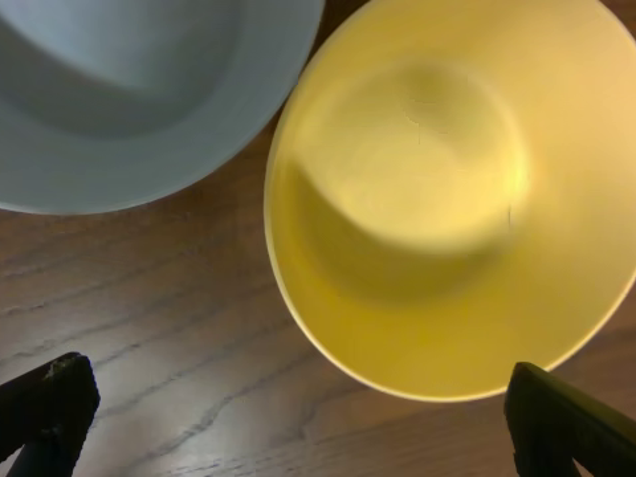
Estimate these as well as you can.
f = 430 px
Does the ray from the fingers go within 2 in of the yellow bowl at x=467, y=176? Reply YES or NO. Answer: NO
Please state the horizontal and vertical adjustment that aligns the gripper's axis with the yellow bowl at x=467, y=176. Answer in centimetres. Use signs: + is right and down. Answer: 6.5, -2.4
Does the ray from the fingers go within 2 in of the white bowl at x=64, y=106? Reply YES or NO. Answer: NO
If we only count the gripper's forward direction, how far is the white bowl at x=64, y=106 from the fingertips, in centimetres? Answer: 6.8
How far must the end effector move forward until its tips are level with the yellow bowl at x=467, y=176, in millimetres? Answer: 87
